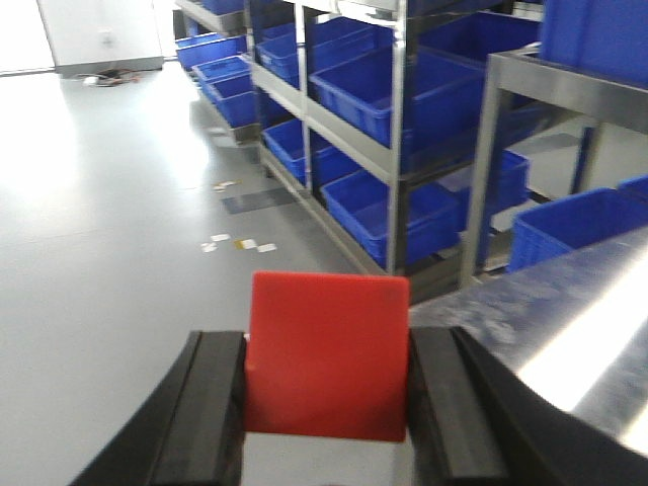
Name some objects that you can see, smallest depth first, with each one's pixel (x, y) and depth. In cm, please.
metal shelving rack: [602, 99]; 77.9 cm
blue plastic bin: [610, 37]; 78.6 cm
blue plastic bin: [560, 227]; 116.1 cm
blue plastic bin: [637, 187]; 122.8 cm
blue plastic bin: [448, 97]; 133.8 cm
metal shelving rack: [388, 164]; 134.2 cm
blue plastic bin: [474, 36]; 184.1 cm
blue plastic bin: [357, 200]; 186.6 cm
blue plastic bin: [336, 41]; 191.3 cm
blue plastic bin: [286, 140]; 236.0 cm
blue plastic bin: [233, 97]; 252.7 cm
blue plastic bin: [206, 73]; 318.1 cm

